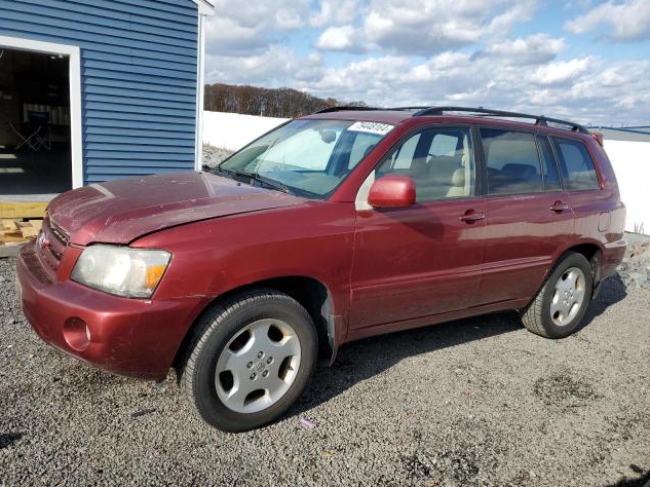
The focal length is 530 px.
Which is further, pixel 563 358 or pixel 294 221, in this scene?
pixel 563 358

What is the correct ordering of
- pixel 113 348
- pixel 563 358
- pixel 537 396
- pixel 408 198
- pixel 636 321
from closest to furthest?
pixel 113 348 → pixel 408 198 → pixel 537 396 → pixel 563 358 → pixel 636 321

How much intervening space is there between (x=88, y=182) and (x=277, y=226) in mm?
7008

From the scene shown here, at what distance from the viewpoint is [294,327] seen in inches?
118

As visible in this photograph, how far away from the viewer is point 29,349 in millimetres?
3701

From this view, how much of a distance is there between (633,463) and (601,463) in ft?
0.63

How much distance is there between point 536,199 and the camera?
4.22 m

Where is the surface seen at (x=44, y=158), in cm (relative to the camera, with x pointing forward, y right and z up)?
(1579, -837, 253)

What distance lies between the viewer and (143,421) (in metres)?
2.98

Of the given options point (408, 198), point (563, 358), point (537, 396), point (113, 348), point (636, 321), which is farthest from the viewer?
point (636, 321)

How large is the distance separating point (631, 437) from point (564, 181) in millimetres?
2154

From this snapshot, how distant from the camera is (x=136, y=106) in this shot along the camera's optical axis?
354 inches

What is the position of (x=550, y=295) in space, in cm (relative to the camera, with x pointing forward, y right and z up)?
(458, 196, -45)

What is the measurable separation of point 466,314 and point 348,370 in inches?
39.8

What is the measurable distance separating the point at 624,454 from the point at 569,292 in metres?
1.89

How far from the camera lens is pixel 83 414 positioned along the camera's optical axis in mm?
2988

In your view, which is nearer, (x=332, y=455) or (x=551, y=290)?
(x=332, y=455)

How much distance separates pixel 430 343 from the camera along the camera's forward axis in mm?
4452

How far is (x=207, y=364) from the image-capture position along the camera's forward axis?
2.75 metres

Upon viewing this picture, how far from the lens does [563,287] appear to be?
4.68 m

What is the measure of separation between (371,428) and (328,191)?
4.71 ft

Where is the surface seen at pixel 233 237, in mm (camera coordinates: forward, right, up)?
(2744, -474, 29)

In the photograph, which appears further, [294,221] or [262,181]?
[262,181]
